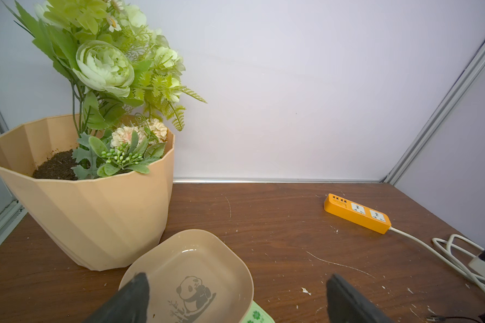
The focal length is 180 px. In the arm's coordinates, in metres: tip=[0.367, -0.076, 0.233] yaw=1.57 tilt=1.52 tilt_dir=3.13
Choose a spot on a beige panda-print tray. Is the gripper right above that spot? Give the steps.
Beige panda-print tray: pixel (194, 264)
Spot straight below the gripper: below the image
Gap right in the image: about -0.032 m
Gap up in the image: about 0.120 m
Image right, in the arm's axes = (cos(yaw), sin(yaw)) = (cos(1.57), sin(1.57)) = (0.001, 1.000)
Image up, in the arm's axes = (-sin(yaw), cos(yaw)) = (-1.000, 0.001)
Move = gap right * image right + gap up * image up = -0.032 * (0.001, 1.000) + 0.120 * (-1.000, 0.001) = (-0.120, -0.032) m
Goal = tip + move = (0.367, -0.076) + (-0.120, -0.032) = (0.247, -0.108) m
Length of the move = sqrt((-0.120)^2 + (-0.032)^2) = 0.124 m
Lined up (within 0.02 m)? 0.124 >= 0.02, so no
